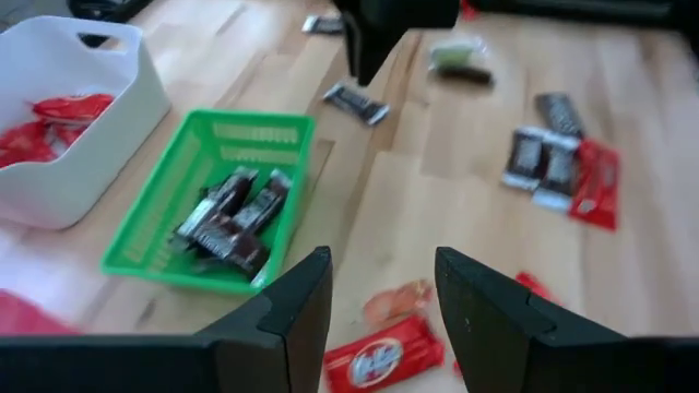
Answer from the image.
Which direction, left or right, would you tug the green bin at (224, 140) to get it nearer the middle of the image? right
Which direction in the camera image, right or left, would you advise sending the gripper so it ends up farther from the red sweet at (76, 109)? right
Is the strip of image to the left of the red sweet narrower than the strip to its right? yes
